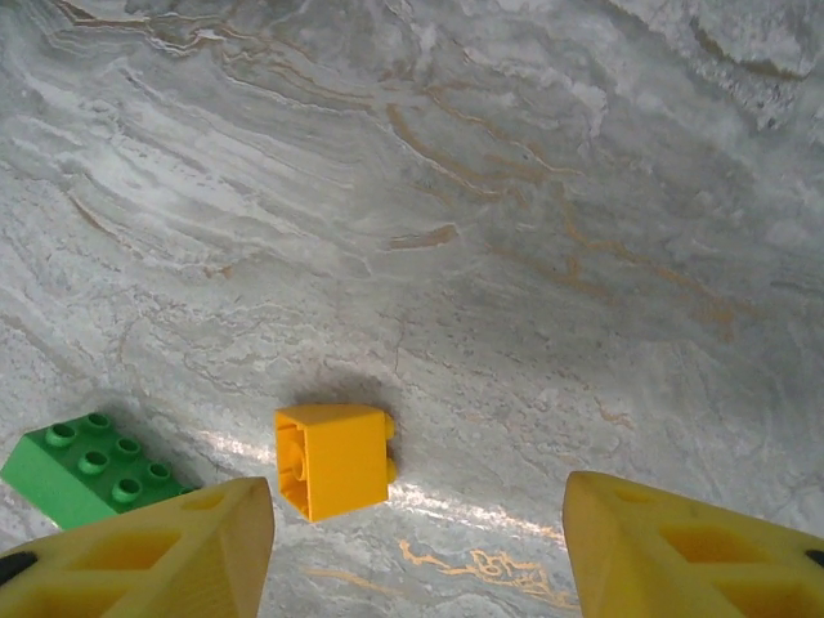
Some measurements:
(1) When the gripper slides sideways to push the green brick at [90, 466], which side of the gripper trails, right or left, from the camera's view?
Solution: right
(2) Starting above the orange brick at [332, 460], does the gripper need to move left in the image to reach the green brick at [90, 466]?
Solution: yes
